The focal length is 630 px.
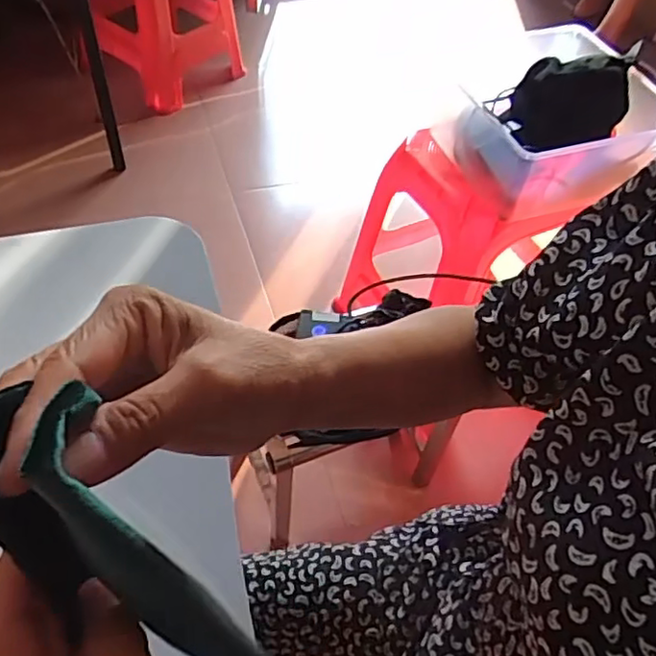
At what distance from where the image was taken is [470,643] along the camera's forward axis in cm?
45.3

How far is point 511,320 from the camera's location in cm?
38.6

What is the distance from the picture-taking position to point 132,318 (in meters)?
0.238

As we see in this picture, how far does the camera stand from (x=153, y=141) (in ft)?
5.218

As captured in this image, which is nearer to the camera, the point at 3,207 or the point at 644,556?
the point at 644,556

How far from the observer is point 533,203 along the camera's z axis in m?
0.923

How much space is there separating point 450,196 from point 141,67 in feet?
3.663

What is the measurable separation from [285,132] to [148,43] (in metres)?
0.480

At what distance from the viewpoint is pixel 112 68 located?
1.654 metres

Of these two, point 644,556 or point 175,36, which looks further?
point 175,36

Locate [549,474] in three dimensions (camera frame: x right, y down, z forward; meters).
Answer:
(0.111, 0.074, 0.317)

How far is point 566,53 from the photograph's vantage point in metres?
1.022

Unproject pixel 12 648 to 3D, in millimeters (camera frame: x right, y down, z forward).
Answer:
(-105, 106, 210)

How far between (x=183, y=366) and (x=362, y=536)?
0.912 m

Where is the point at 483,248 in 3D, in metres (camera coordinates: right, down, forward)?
(0.235, -0.120, 0.947)

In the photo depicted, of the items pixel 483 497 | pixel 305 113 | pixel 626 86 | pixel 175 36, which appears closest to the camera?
pixel 626 86

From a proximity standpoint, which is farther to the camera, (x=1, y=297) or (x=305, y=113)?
(x=305, y=113)

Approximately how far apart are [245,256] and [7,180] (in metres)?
0.603

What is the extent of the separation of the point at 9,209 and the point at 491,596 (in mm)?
1424

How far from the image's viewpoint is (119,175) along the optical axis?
1.576 m

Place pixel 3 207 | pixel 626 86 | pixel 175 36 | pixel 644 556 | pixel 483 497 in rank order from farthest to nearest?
pixel 175 36 > pixel 3 207 > pixel 483 497 > pixel 626 86 > pixel 644 556

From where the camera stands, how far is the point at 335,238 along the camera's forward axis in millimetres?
1504

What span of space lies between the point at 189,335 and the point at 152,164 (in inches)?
57.52
